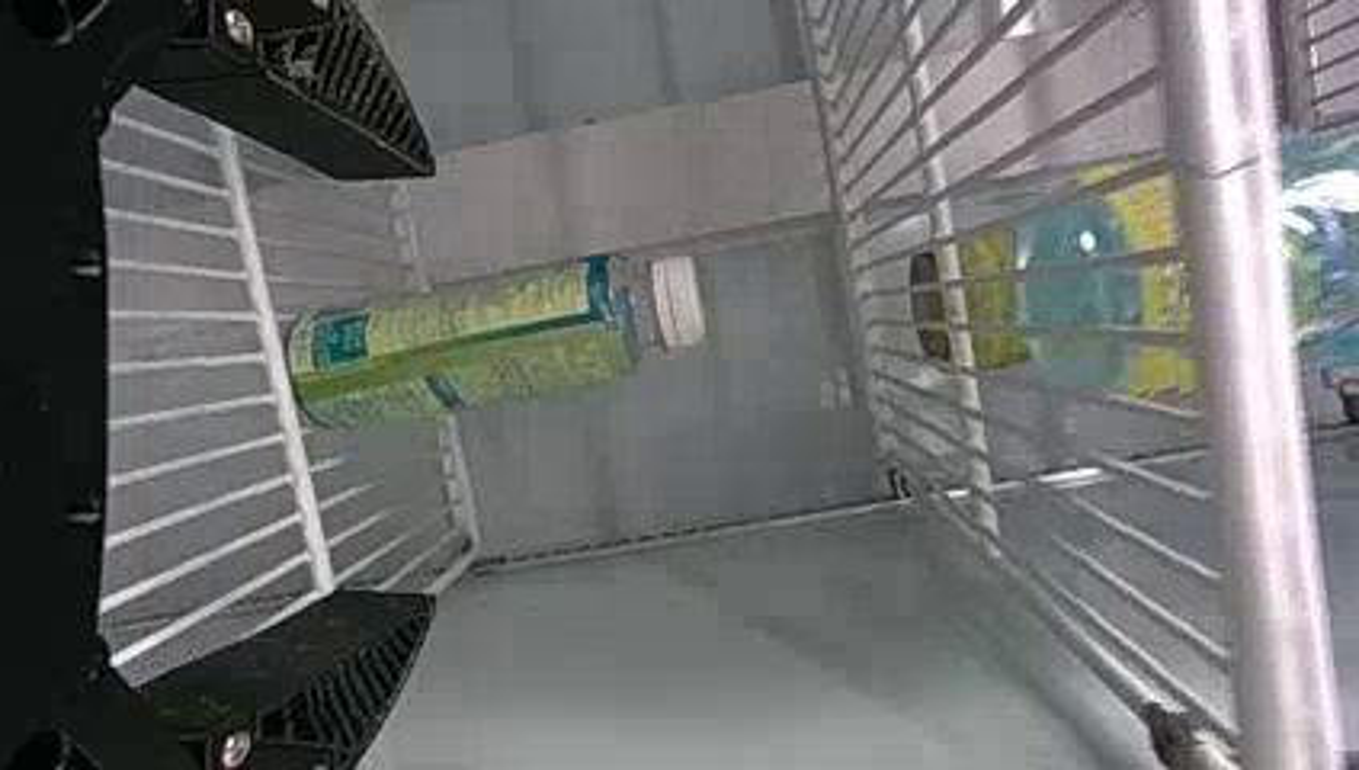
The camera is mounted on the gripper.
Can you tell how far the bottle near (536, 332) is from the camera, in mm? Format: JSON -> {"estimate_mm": 283}
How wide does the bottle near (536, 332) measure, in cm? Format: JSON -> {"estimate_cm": 5.3}
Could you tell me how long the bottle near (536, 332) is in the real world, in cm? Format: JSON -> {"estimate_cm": 17.9}
